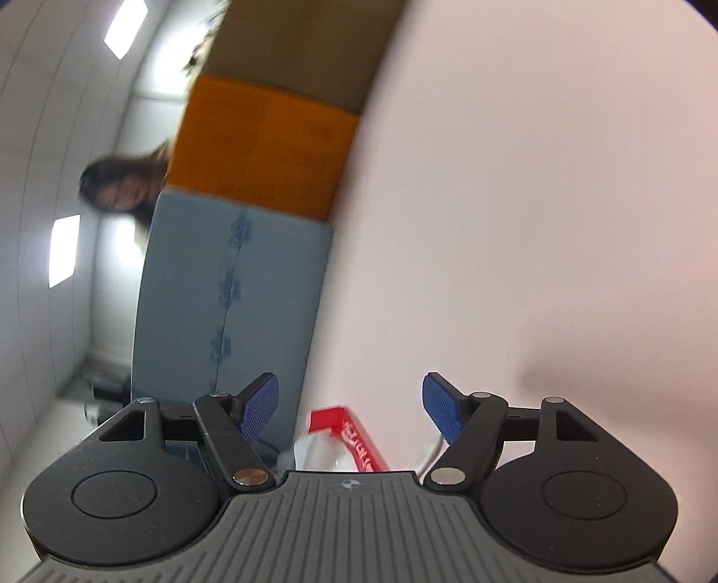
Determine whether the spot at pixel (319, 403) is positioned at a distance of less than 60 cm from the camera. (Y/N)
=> Y.
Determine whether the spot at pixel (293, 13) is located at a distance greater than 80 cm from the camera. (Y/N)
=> N.
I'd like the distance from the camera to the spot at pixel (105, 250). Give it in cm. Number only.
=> 345.0
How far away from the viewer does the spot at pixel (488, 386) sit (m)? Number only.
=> 0.191
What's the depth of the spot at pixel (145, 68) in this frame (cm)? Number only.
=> 285.9
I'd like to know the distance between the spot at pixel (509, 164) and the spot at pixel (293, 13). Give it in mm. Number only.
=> 468
